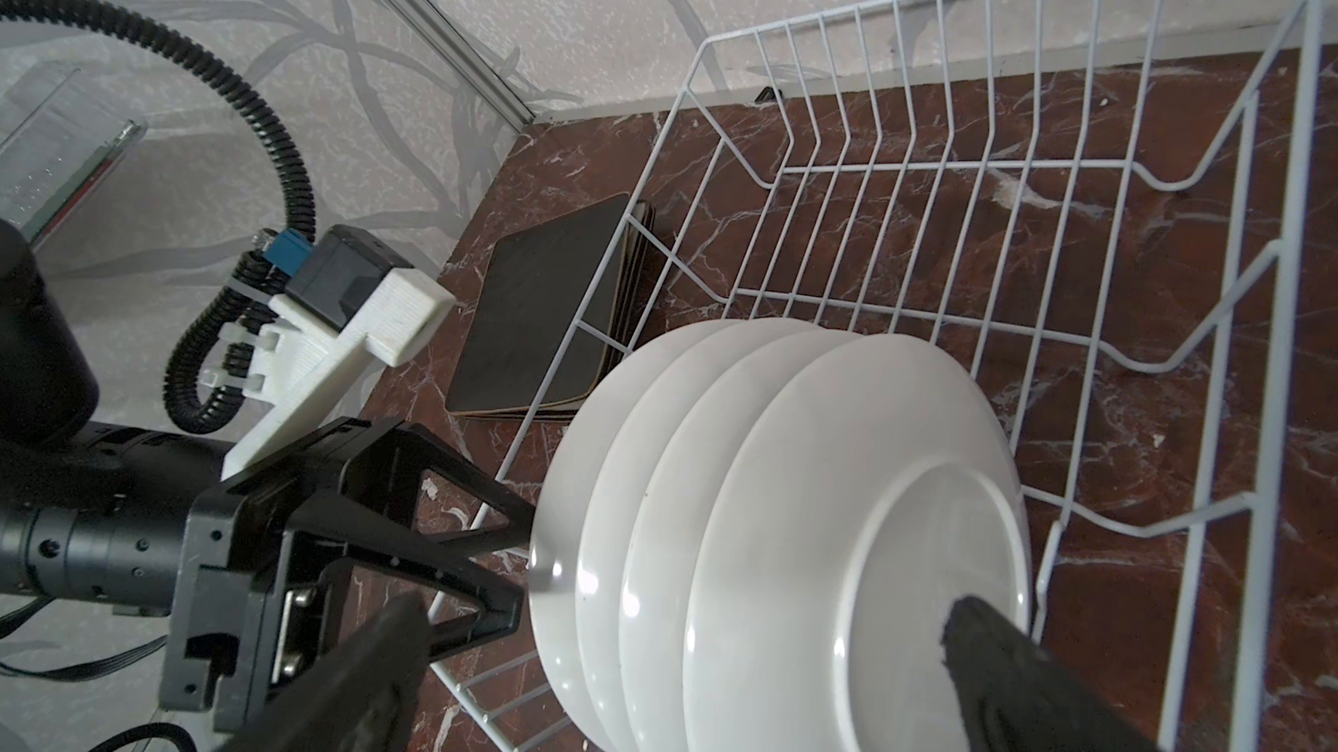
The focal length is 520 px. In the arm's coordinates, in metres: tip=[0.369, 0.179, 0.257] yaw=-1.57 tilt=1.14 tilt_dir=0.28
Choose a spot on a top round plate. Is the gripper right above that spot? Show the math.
Top round plate: pixel (586, 440)
Spot straight below the gripper: (819, 646)
Gap right in the image ~ -0.079 m
Gap up in the image ~ 0.070 m
Image right, in the arm's axes = (cos(yaw), sin(yaw)) = (cos(-1.57), sin(-1.57)) = (0.001, -1.000)
Image up, in the arm's axes = (-sin(yaw), cos(yaw)) = (1.000, 0.001)
Move = gap right * image right + gap up * image up = -0.079 * (0.001, -1.000) + 0.070 * (1.000, 0.001) = (0.070, 0.079) m
Goal = tip + move = (0.369, 0.179) + (0.070, 0.079) = (0.439, 0.258) m
Length of the move = sqrt(0.070**2 + 0.079**2) = 0.106 m
Lined up (within 0.02 m)? 0.106 >= 0.02, so no
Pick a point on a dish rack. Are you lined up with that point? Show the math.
Dish rack: pixel (911, 156)
Spot straight below the gripper: (819, 646)
Gap right in the image ~ 0.077 m
Gap up in the image ~ 0.316 m
Image right, in the arm's axes = (cos(yaw), sin(yaw)) = (cos(-1.57), sin(-1.57)) = (0.001, -1.000)
Image up, in the arm's axes = (-sin(yaw), cos(yaw)) = (1.000, 0.001)
Move = gap right * image right + gap up * image up = 0.077 * (0.001, -1.000) + 0.316 * (1.000, 0.001) = (0.316, -0.077) m
Goal = tip + move = (0.369, 0.179) + (0.316, -0.077) = (0.685, 0.102) m
Length of the move = sqrt(0.316**2 + (-0.077)**2) = 0.325 m
Lined up (within 0.02 m)? 0.325 >= 0.02, so no
